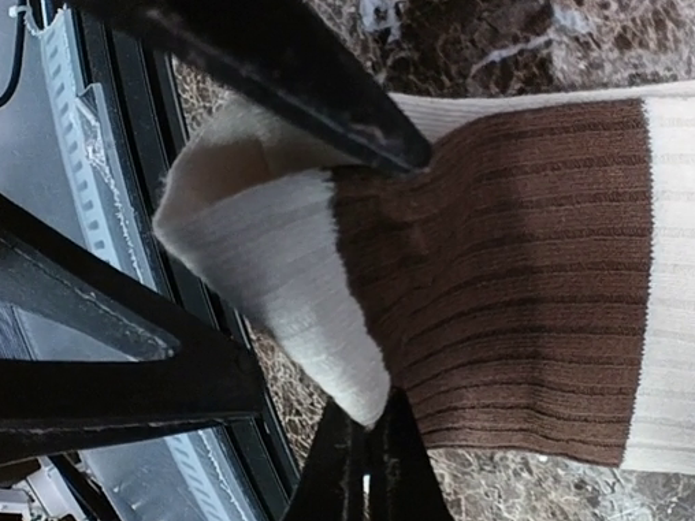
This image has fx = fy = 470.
Estimate depth: pixel (675, 114).
1: 10 centimeters
2: 7 centimeters
2
How far away from the viewer does pixel (508, 324) sit?
1: 2 centimeters
2: 4 centimeters
3: 9 centimeters
3
What's the camera depth reading for pixel (632, 283)?
1: 8 centimeters
2: 13 centimeters
1
